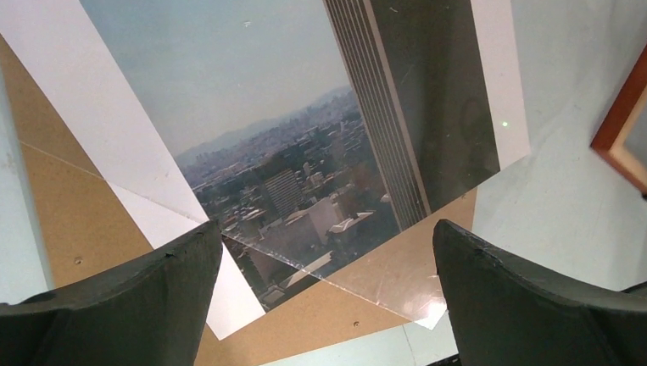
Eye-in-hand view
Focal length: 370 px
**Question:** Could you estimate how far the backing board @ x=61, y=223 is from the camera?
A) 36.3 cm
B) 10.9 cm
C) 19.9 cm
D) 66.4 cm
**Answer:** C

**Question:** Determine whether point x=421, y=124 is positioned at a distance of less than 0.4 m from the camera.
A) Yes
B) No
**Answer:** A

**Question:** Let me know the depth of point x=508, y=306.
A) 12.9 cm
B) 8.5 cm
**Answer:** B

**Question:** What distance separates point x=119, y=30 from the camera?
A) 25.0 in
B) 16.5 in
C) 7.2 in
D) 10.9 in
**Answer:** C

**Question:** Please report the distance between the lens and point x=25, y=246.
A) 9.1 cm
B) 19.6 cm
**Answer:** B

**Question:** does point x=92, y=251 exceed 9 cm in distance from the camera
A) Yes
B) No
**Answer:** A

